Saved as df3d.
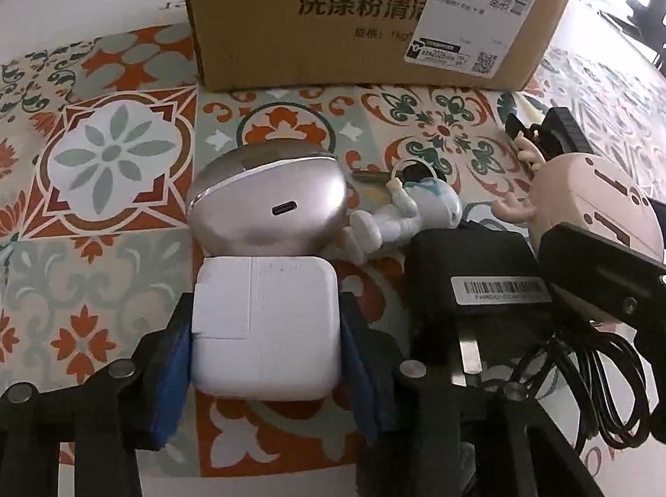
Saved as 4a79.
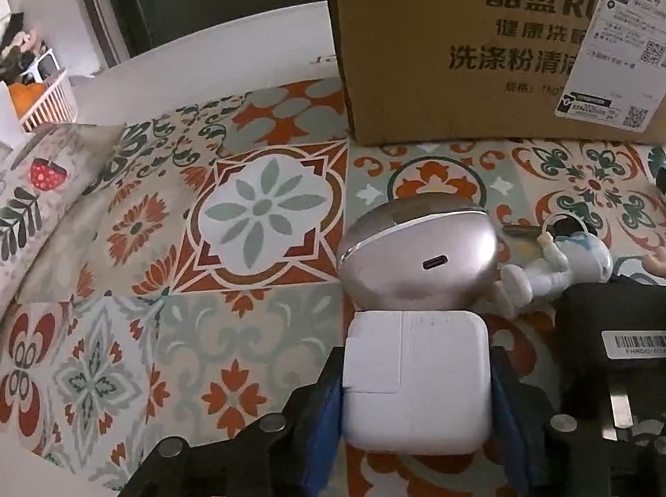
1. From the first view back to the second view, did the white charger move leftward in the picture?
no
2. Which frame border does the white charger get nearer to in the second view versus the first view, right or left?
right
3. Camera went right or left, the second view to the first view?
right
